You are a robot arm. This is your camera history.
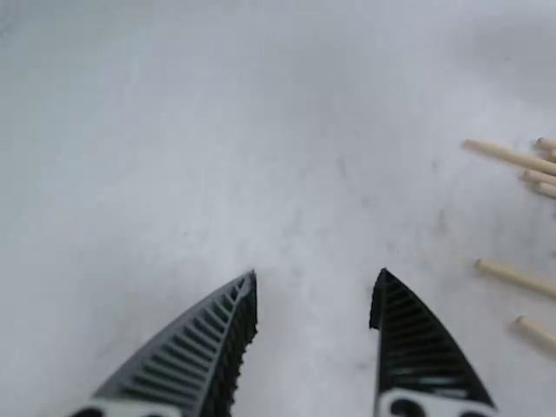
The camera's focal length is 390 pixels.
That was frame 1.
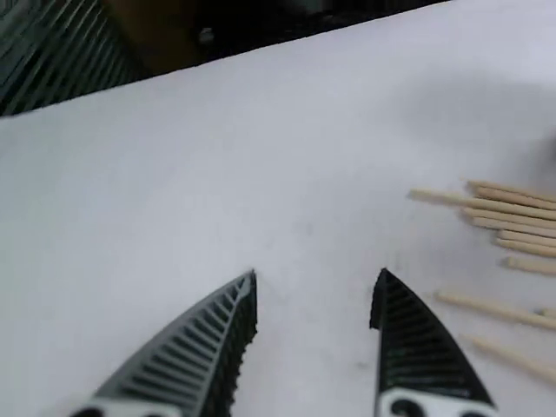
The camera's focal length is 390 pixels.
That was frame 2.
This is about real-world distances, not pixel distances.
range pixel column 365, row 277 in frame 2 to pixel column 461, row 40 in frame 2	21.3 centimetres
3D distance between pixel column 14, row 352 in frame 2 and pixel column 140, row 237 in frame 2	10.5 centimetres
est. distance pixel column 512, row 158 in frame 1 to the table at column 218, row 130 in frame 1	15.8 centimetres
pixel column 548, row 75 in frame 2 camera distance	27.1 centimetres
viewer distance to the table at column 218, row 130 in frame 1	23.5 centimetres
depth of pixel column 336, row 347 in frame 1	17.0 centimetres
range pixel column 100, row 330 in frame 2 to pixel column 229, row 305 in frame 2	17.0 centimetres
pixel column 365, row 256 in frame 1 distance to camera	18.7 centimetres
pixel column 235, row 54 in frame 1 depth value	26.3 centimetres
